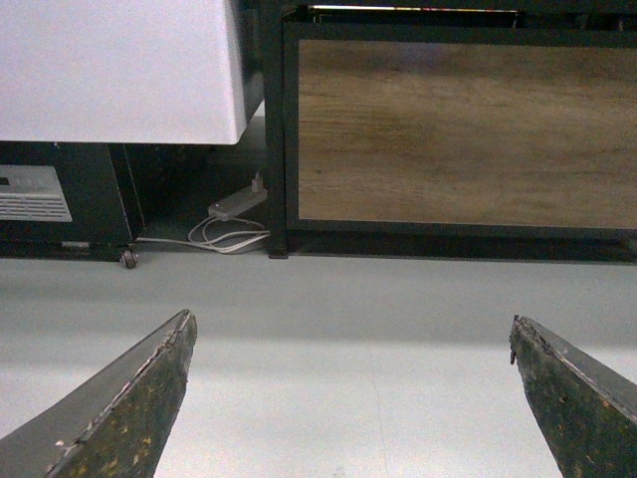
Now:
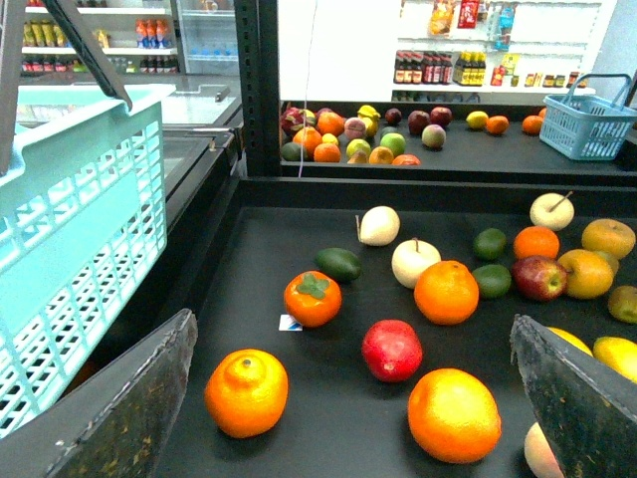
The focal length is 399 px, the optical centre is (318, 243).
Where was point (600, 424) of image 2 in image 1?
on the gripper
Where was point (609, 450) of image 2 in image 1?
on the gripper
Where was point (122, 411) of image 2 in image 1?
on the gripper
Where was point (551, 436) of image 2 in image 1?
on the gripper
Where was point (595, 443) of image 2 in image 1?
on the gripper
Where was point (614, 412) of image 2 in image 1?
on the gripper
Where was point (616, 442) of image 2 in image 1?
on the gripper
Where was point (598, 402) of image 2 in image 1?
on the gripper
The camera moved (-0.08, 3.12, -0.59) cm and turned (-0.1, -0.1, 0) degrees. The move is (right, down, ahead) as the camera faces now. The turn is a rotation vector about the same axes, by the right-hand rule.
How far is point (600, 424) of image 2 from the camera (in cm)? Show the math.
Match in image 1: it moves with the camera, so can't triangulate
Depth by eye ~ 7.1 cm
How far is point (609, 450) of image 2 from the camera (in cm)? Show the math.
Match in image 1: it moves with the camera, so can't triangulate
Depth by eye ~ 7.0 cm
